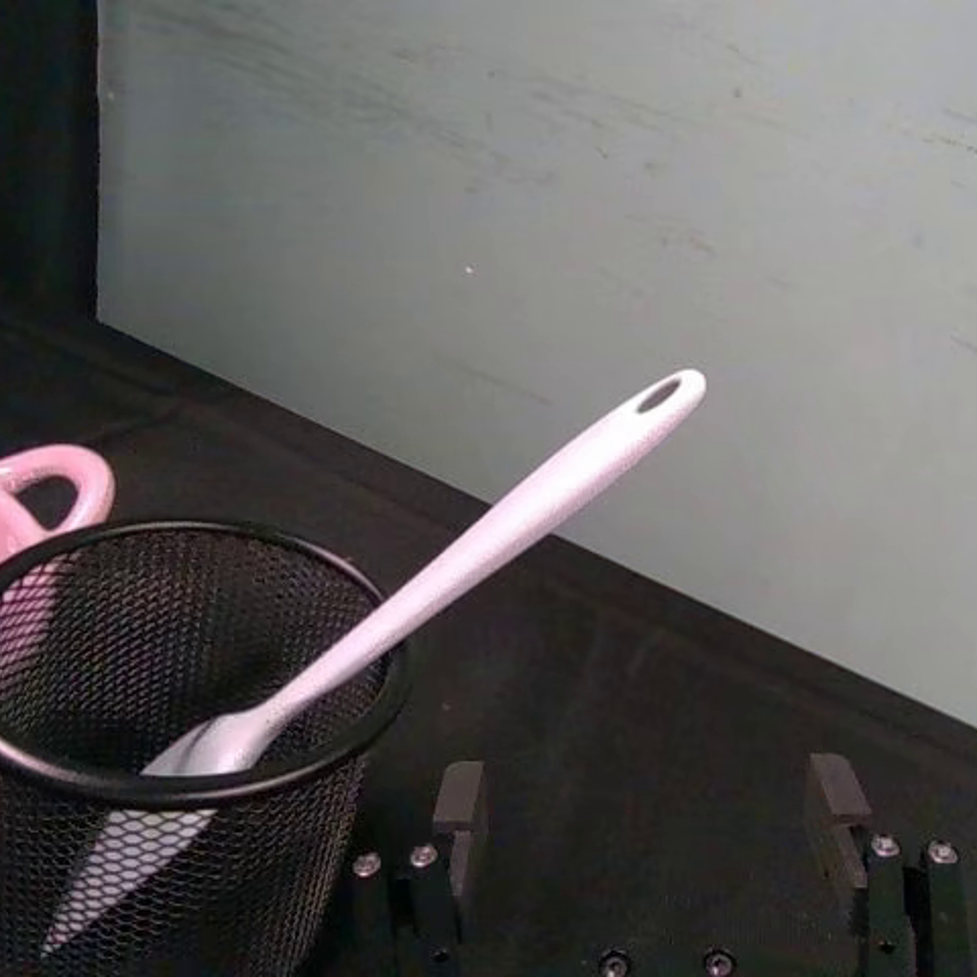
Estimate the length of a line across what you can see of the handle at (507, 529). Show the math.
True size ≈ 13.0 cm
Opposite edges: (266, 722), (700, 375)
Size in pixels = √((700 − 266)² + (722 − 375)²) = 556 px
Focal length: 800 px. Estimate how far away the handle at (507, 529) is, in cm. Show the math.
Distance = focal length × true size ÷ size in pixels = 800 × 13.0 ÷ 556 = 18.7 cm
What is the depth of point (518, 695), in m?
0.35
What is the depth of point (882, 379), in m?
0.67
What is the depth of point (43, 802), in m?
0.14
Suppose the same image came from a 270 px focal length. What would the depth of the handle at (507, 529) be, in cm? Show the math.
Distance = focal length × true size ÷ size in pixels = 270 × 13.0 ÷ 556 = 6.3 cm
